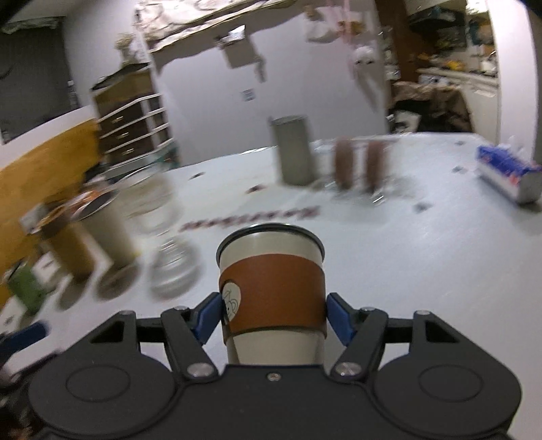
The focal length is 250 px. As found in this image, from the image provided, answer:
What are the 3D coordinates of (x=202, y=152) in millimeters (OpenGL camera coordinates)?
(-406, 456, -1289)

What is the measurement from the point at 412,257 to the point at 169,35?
136.3cm

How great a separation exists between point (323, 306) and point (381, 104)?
4.018 ft

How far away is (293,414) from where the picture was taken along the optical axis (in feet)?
0.140

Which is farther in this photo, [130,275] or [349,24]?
[349,24]

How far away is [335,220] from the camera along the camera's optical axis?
32.6 cm

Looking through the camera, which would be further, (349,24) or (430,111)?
(430,111)

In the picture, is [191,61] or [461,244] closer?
[461,244]

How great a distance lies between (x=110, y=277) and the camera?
1.076 feet

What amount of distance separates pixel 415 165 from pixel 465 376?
45.4 centimetres

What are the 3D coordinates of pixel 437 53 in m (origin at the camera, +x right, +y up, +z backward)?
(2.064, 2.341, -2.091)

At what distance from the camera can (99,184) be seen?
3.511 feet

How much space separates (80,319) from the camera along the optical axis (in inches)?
10.27

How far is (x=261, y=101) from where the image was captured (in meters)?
1.106

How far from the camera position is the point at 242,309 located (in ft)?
0.382

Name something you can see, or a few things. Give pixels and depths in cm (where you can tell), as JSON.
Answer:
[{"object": "cup", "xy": [273, 291], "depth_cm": 11.7}, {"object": "grey cylinder", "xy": [293, 151], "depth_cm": 40.6}, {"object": "tissue box", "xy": [508, 173]}]

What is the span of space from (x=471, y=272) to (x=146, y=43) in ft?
5.054

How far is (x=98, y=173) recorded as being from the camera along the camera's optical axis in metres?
1.193
